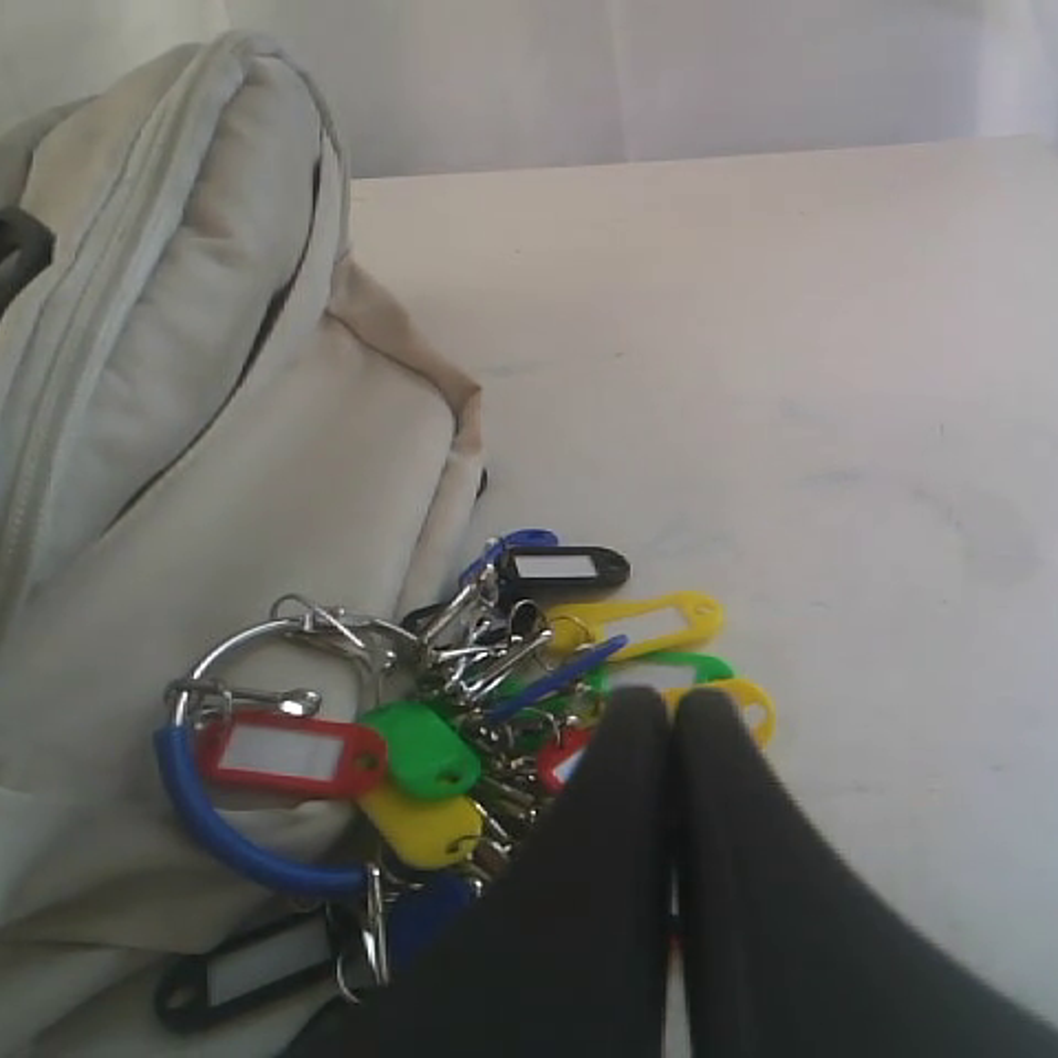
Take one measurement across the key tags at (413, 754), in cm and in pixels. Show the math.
Actual span ≈ 2.0 cm
Edges: (388, 769), (455, 731)
Apparent span = √((455 - 388)² + (769 - 731)²) = 77 px
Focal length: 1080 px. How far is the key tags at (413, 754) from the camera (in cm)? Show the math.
Distance from the camera = focal length · actual span / apparent span = 1080 · 2.0 / 77 = 28.1 cm
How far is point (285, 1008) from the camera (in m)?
0.263
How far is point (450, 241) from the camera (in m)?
0.623
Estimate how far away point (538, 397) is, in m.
0.480
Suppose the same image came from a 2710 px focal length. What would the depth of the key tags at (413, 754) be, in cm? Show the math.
Distance from the camera = focal length · actual span / apparent span = 2710 · 2.0 / 77 = 70.4 cm
